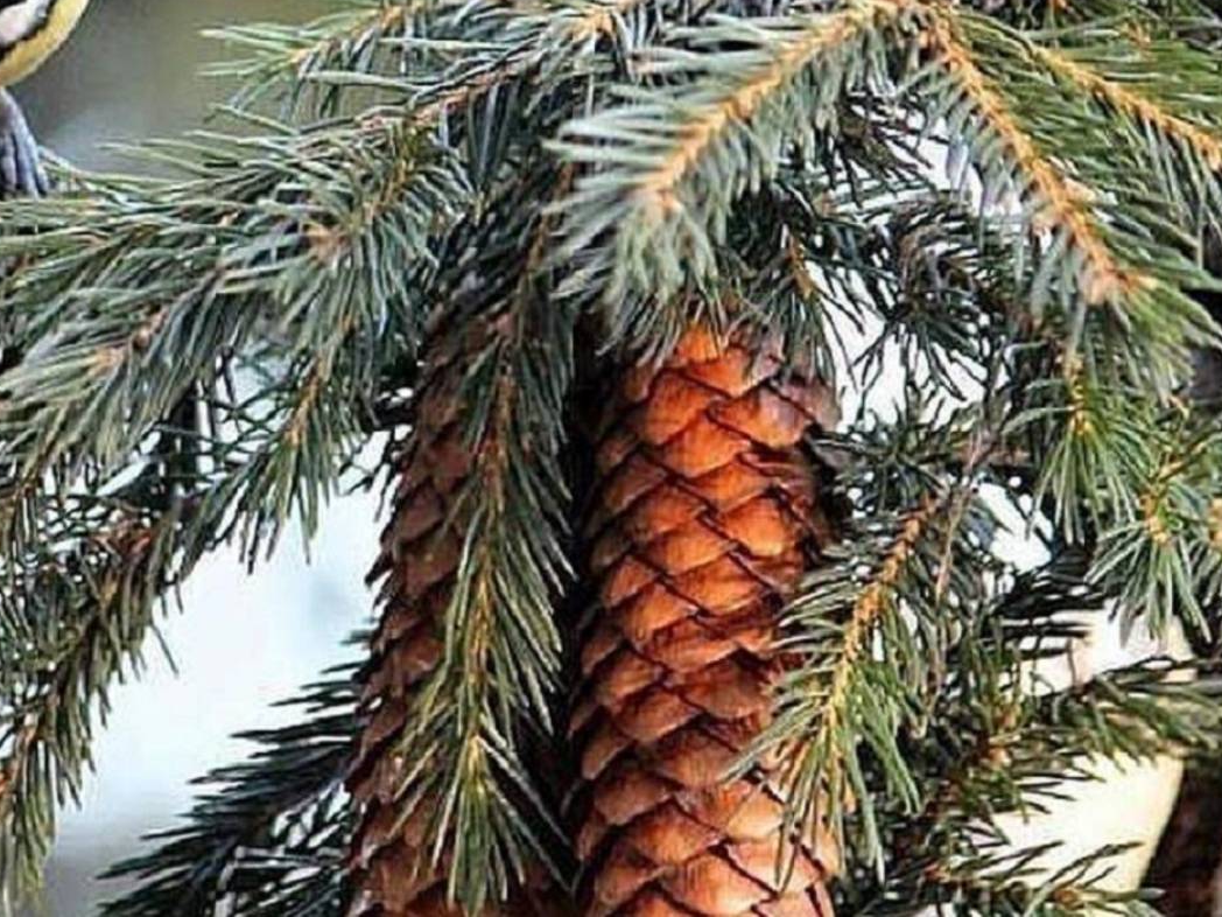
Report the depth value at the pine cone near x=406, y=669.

607 millimetres or so.

